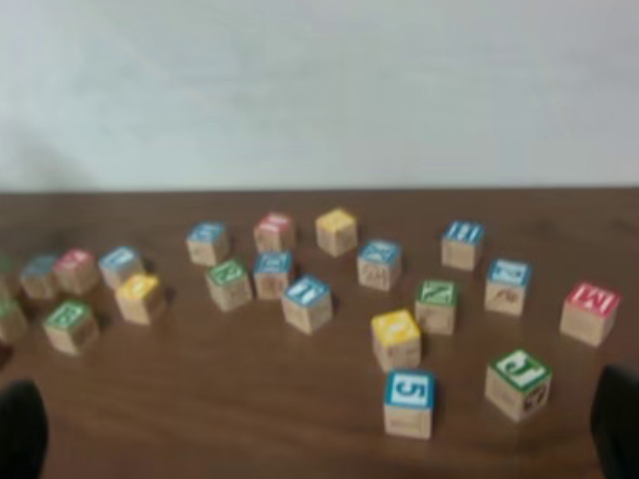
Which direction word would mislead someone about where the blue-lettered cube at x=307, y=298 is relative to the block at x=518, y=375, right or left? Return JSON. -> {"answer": "right"}
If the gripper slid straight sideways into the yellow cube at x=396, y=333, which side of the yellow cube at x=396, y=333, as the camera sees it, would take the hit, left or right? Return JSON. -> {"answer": "left"}
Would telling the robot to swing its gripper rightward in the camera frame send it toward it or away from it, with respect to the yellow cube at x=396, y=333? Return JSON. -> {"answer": "toward it"}
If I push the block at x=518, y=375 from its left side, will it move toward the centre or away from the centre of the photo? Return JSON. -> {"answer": "away from the centre"}
